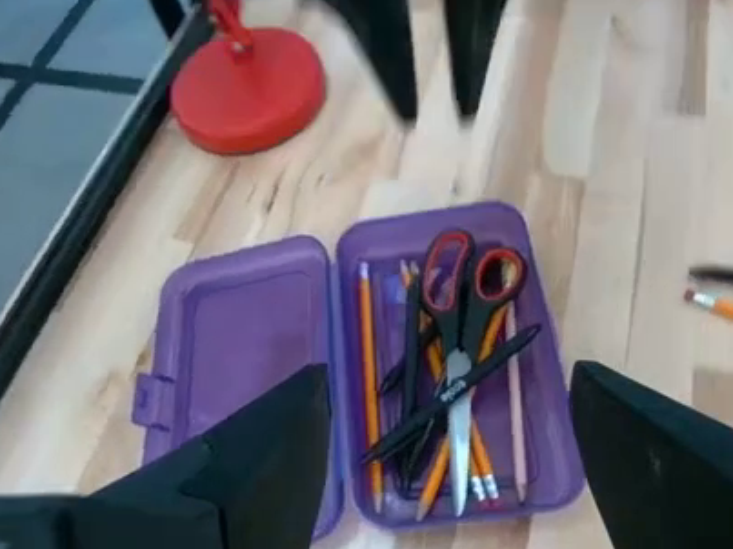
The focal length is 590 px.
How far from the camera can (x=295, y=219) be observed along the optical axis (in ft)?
1.65

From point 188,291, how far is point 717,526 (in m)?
0.45

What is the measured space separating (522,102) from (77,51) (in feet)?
6.75

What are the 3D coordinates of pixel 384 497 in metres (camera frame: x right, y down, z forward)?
(0.012, 0.143, 0.373)

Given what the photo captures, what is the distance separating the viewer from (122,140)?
563 millimetres

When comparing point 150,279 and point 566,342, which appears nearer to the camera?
point 566,342

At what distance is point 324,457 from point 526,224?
34.2 centimetres

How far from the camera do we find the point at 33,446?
1.438 ft

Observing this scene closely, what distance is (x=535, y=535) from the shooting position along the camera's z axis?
347 millimetres

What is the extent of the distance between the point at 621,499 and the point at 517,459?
297 millimetres

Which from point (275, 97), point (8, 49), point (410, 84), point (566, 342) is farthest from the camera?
point (8, 49)

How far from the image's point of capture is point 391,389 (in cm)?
40.5

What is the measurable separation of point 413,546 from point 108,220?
37.9 centimetres

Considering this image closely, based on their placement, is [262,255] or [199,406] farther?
[262,255]

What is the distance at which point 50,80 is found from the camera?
6.751 ft

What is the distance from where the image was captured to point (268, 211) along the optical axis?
51.0 centimetres

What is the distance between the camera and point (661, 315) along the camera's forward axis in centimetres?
40.1

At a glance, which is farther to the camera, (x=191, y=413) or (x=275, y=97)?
(x=275, y=97)

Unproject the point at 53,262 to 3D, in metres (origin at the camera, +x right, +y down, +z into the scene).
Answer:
(-0.258, -0.010, 0.503)

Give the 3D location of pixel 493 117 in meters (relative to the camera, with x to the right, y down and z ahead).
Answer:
(0.114, -0.139, 0.520)

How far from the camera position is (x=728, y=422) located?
35.7cm

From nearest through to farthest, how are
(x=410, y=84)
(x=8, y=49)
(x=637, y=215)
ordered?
1. (x=410, y=84)
2. (x=637, y=215)
3. (x=8, y=49)

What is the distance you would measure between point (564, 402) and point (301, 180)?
0.949 ft
